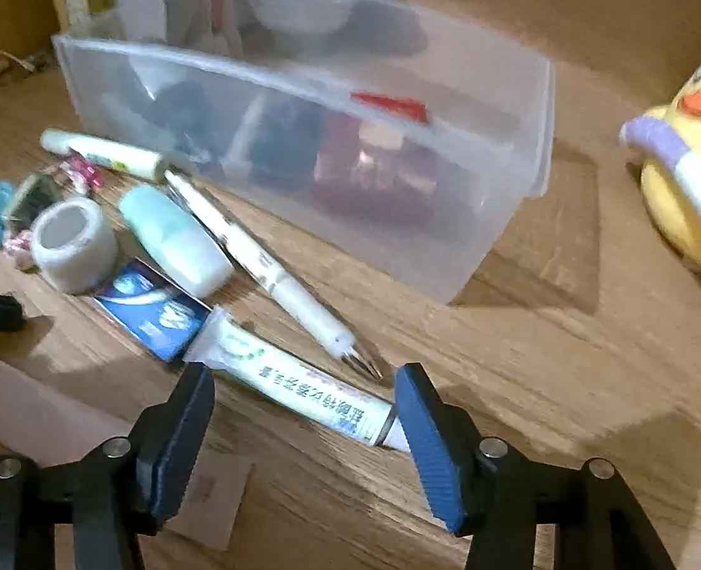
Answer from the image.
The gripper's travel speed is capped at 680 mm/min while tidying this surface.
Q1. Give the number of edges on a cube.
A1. 12 edges

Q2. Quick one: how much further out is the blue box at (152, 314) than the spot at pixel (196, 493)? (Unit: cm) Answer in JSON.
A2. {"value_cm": 2.7}

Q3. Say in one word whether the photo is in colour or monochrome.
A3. Colour

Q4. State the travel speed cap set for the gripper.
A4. 680 mm/min

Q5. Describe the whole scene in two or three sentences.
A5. A translucent plastic bin sits on a wooden surface with small items scattered in front of it, including a pen, a tube, a small blue box and a teal and white bottle. Two dark gripper fingers reach in from the bottom edge. Part of a yellow object with a purple and white section shows at the right edge.

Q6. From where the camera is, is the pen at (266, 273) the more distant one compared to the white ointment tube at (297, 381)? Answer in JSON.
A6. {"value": true}

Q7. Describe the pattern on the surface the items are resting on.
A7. The surface has a brown wood-grain pattern with streaky lines.

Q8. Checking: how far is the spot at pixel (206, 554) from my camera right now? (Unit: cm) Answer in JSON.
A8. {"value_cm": 9.7}

